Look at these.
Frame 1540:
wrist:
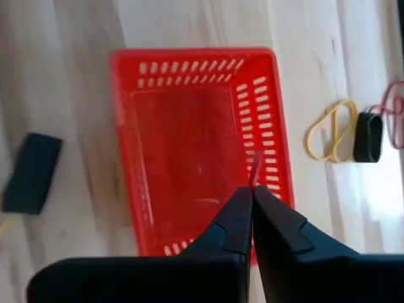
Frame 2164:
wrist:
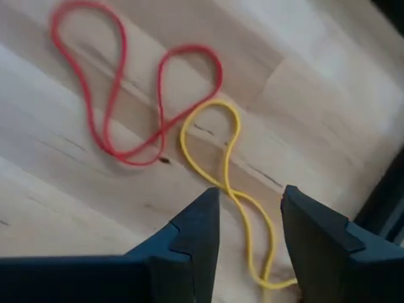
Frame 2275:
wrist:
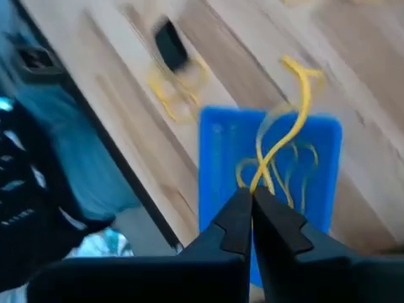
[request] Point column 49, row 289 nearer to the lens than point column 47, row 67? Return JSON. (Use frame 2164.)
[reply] {"result": true}
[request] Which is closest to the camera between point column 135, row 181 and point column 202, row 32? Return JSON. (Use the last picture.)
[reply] {"result": "point column 202, row 32"}
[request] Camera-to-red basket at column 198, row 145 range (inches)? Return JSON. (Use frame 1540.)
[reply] {"result_in": 9}
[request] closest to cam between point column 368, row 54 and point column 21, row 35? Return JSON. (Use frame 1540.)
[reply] {"result": "point column 21, row 35"}
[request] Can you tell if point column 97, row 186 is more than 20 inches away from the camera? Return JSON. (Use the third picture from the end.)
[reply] {"result": false}
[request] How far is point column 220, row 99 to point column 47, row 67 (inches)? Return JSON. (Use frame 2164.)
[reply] {"result_in": 3}
